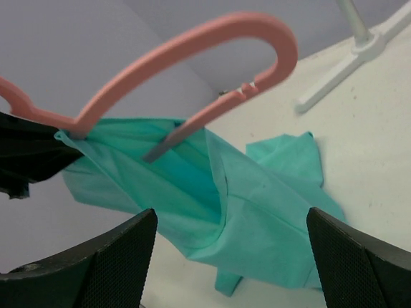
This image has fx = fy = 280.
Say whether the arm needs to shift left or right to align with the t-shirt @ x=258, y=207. Hmm, right.
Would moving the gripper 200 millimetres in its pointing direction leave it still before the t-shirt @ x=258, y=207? no
